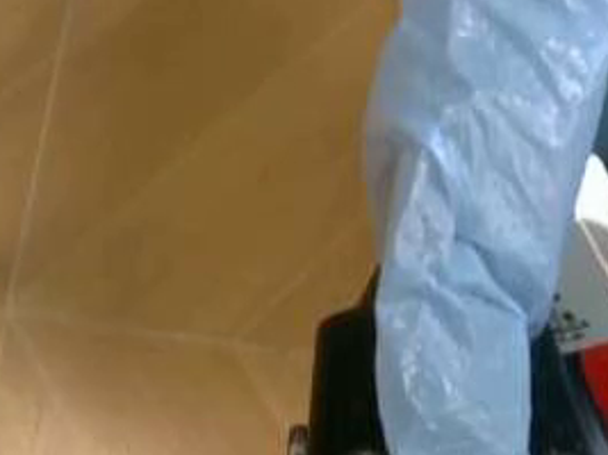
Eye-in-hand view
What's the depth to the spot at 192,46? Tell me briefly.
Approximately 766 mm.
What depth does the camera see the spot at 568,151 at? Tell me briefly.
It's about 98 mm away.
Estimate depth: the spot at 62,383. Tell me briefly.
The spot at 62,383 sits about 659 mm away.
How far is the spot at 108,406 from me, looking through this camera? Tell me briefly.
Close to 654 mm.
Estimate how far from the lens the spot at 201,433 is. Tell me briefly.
About 649 mm.
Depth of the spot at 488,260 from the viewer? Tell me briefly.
Maybe 99 mm.
